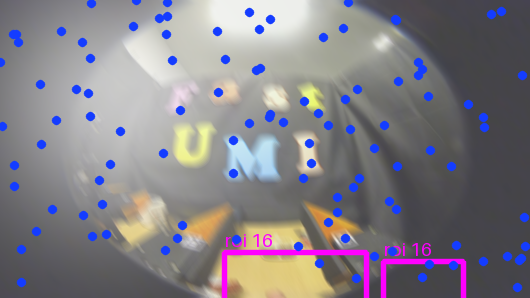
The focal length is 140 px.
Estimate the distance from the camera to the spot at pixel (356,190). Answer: 29.3 inches
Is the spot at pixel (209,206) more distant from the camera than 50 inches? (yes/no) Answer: no
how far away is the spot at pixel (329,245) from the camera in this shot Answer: 2.4 inches
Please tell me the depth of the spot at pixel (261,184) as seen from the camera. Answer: 30.6 inches
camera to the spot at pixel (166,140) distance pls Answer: 31.3 inches
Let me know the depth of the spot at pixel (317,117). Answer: 34.7 inches
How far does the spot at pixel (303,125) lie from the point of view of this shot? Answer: 33.8 inches
